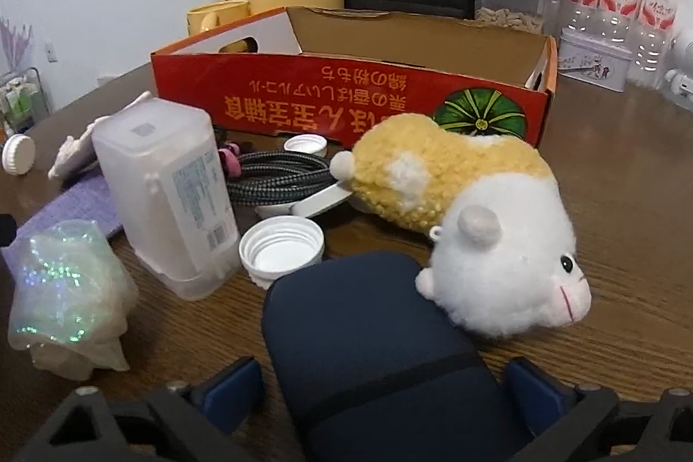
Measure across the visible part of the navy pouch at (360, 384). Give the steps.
True size ≈ 6.8 cm
Endpoints: (288, 411), (473, 343)
Size in the image = sqrt((473 - 288)^2 + (411 - 343)^2) = 197 px
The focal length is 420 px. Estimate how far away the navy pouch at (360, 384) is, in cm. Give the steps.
Distance = focal length * true size / size in the image = 420 * 6.8 / 197 = 14.5 cm
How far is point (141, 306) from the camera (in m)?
0.18
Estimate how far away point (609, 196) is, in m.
0.27
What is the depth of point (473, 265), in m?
0.13
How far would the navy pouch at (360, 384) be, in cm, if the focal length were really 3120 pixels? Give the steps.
Distance = focal length * true size / size in the image = 3120 * 6.8 / 197 = 107.7 cm
